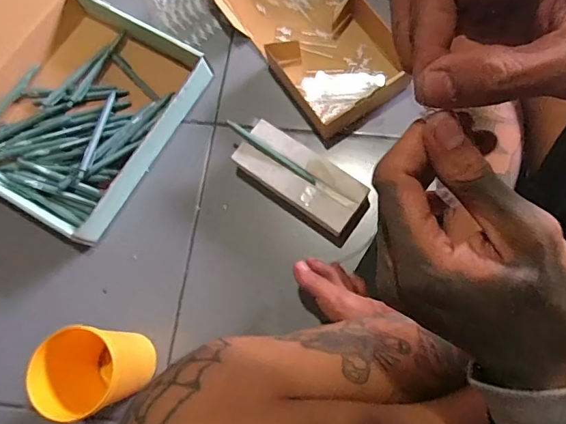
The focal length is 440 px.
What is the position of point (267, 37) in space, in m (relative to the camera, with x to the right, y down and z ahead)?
(-0.021, -0.272, 0.675)

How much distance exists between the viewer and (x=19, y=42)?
2.238ft

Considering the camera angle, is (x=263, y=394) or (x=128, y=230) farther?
(x=128, y=230)

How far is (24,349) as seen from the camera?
0.608 meters

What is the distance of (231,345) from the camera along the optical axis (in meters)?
0.303

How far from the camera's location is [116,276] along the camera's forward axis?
636mm

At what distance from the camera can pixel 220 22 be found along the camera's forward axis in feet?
2.271

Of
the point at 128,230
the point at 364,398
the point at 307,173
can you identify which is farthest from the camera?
the point at 128,230

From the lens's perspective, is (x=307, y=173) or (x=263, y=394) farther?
(x=307, y=173)

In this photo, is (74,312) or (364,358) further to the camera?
(74,312)

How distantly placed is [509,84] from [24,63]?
2.388ft

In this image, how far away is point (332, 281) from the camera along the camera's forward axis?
1.695 ft

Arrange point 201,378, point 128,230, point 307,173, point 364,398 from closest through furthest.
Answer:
point 201,378, point 364,398, point 307,173, point 128,230

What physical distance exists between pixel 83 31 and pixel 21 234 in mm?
319

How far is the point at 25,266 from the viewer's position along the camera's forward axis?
63.7 centimetres

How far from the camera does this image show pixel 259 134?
596 mm

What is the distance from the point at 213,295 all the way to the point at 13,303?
0.269m

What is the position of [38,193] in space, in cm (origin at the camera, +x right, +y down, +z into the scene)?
(-32.7, -2.7, 63.5)

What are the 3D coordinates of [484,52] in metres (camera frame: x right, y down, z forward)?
(0.079, -0.062, 0.162)

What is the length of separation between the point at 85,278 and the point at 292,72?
40.8cm

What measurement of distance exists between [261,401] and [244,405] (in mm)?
11

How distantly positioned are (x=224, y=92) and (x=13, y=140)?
0.990 feet

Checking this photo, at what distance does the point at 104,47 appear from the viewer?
689 mm
